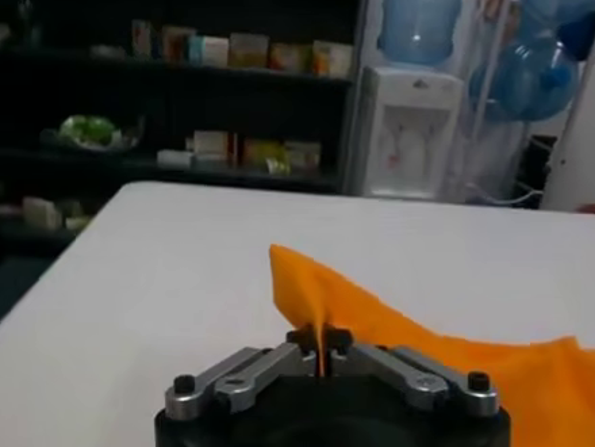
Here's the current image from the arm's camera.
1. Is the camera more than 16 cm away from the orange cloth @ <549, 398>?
yes
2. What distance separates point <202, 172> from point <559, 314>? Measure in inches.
56.9 in
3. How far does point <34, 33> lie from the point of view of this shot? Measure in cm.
158.8 cm
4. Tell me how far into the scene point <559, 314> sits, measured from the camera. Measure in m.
0.411 m
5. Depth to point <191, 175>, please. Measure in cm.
171.1 cm
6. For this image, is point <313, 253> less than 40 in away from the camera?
yes
